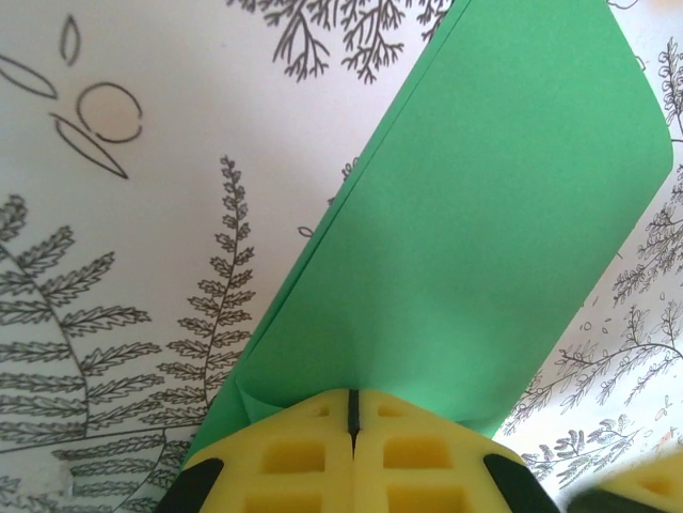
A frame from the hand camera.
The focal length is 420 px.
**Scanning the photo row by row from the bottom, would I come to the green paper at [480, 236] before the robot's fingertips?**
no

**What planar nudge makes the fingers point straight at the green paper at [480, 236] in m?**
right 0.029, up 0.034

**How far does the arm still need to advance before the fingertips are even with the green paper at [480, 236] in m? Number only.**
0.019

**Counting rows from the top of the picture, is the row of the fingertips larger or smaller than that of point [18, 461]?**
smaller

